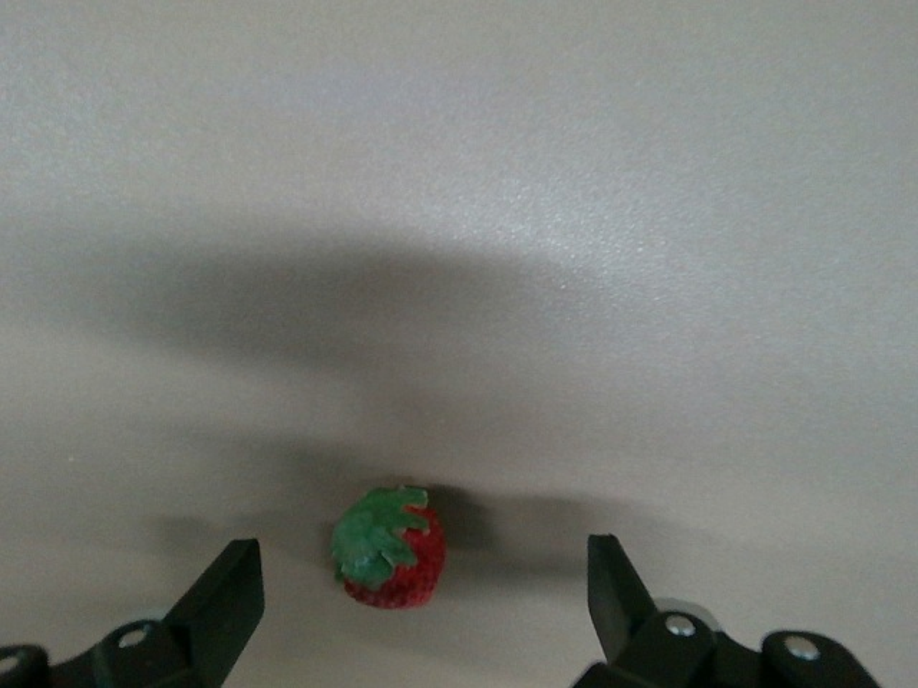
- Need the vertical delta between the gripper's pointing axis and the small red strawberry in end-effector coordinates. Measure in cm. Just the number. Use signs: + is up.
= +1.3
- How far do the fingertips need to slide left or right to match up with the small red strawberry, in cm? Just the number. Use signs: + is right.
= -0.8
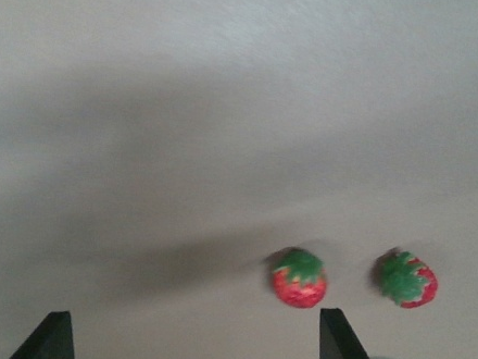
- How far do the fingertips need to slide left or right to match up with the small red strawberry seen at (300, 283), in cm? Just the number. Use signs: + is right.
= +5.4
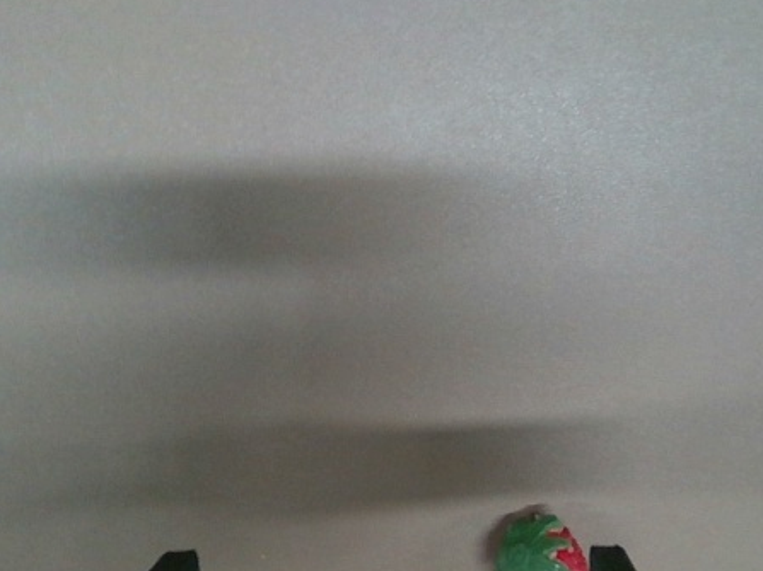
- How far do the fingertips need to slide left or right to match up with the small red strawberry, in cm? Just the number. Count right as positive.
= +4.4
